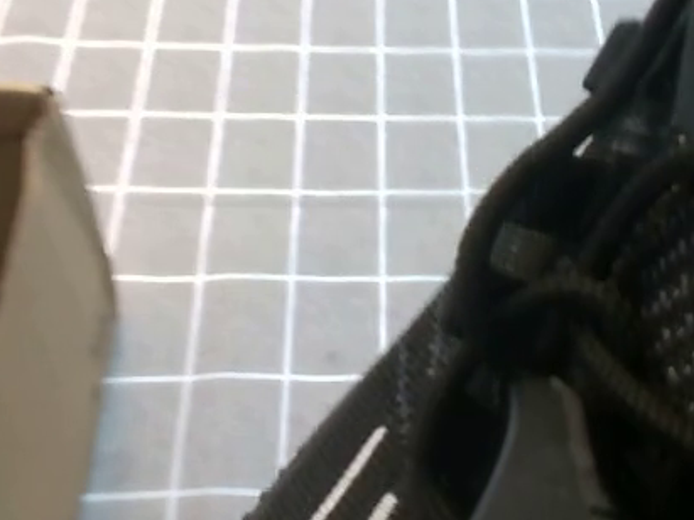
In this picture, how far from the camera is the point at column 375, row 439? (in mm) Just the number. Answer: 94
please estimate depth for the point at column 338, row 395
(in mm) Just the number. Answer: 413
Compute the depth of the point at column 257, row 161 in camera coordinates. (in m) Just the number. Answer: 0.484
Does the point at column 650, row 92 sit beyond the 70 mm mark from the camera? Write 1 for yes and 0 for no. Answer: 1
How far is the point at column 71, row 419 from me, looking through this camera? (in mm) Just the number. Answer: 364
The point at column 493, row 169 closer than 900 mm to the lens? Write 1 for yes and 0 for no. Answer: 1
